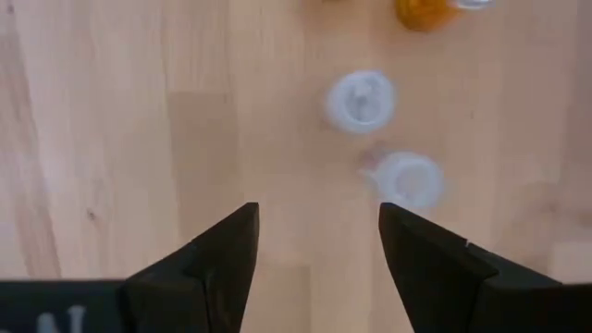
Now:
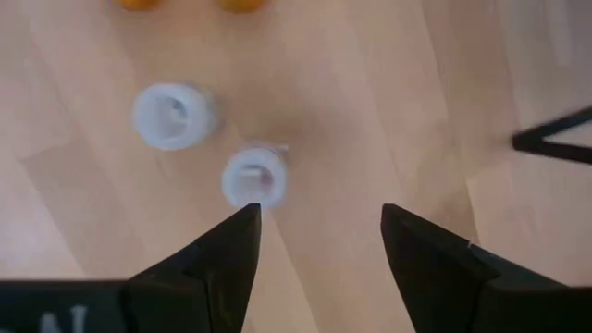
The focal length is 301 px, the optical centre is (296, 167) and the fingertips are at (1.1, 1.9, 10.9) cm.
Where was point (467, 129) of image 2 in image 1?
[570, 198]
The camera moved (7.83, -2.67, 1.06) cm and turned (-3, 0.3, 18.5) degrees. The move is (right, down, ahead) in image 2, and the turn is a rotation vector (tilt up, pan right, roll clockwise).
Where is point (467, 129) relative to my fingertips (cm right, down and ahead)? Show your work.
Same point in image 1: (570, 198)
Lens distortion: small
Corrected for the turn = (570, 198) rotated by (3, -0.3, -18.5) degrees = (561, 94)
Shift in x = 561 - 467 = 94 px
Pixels from centre = 561 - 296 = 265 px
Depth = (focal length · move right - pixels from centre · move ahead) / shift = (301 · 7.83 - 265 · 1.06) / 94 = (2356.83 - 280.9) / 94 = 2075.93 / 94 = 22.1 cm
Right of the camera = (x - centre x) · depth / focal length = (467 - 296) · 22.1 / 301 = 12.6 cm
Down from the camera = (y - centre y) · depth / focal length = (129 - 167) · 22.1 / 301 = -2.8 cm
Offset = (right, down, depth) - fingertips = (12.6, -2.8, 22.1) - (1.1, 1.9, 10.9) = (11.5, -4.7, 11.2) cm
Between the fingers? no
